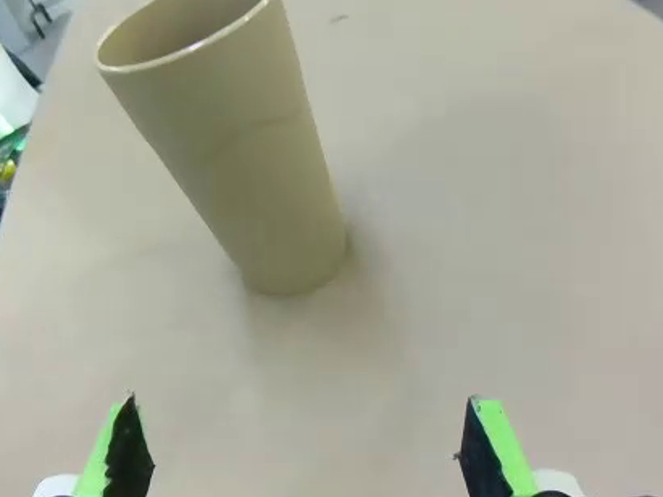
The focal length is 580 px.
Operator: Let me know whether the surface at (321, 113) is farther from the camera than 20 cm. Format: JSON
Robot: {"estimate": true}
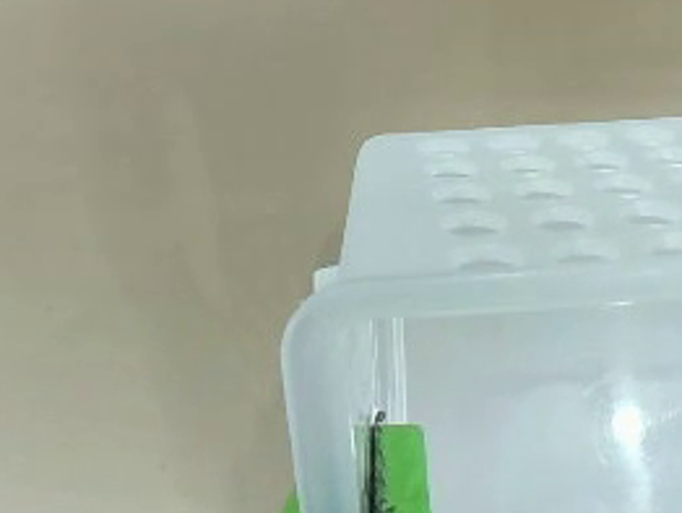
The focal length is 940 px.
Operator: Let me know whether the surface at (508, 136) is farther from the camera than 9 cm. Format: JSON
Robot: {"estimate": true}
